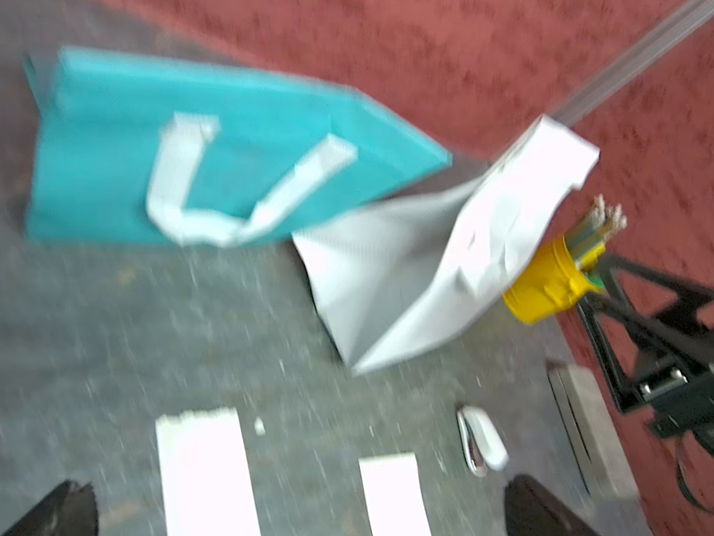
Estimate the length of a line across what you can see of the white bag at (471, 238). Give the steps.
Physical size: about 27.5 cm
Endpoints: (319, 312), (566, 194)
Size in the image = sqrt((566 - 319)^2 + (312 - 194)^2) = 274 px
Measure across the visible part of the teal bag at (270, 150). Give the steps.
Physical size: about 24.5 cm
Endpoints: (38, 143), (449, 156)
Size in the image = sqrt((449 - 38)^2 + (156 - 143)^2) = 411 px
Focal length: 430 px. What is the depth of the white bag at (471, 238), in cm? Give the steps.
Depth = focal length * physical size / size in the image = 430 * 27.5 / 274 = 43.2 cm
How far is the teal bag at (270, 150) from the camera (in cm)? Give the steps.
Depth = focal length * physical size / size in the image = 430 * 24.5 / 411 = 25.6 cm
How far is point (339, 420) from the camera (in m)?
0.409
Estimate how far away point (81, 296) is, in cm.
34.0
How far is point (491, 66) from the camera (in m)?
0.727
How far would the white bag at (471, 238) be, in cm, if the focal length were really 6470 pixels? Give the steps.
Depth = focal length * physical size / size in the image = 6470 * 27.5 / 274 = 649.4 cm
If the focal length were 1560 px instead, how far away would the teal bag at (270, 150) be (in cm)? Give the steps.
Depth = focal length * physical size / size in the image = 1560 * 24.5 / 411 = 93.0 cm
